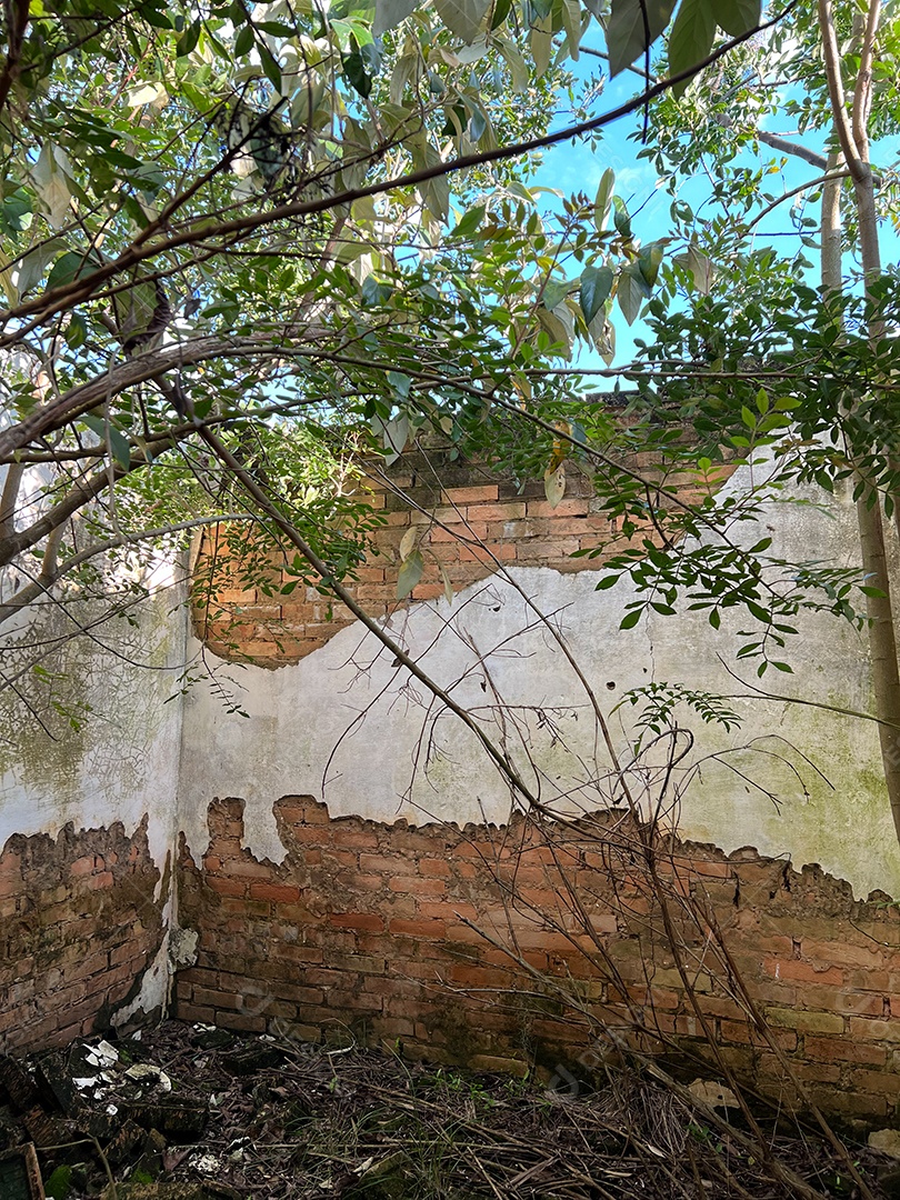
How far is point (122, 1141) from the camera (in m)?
2.447
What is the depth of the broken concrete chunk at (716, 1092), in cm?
267.6
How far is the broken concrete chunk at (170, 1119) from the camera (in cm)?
260.2
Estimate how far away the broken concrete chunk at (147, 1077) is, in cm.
288.3
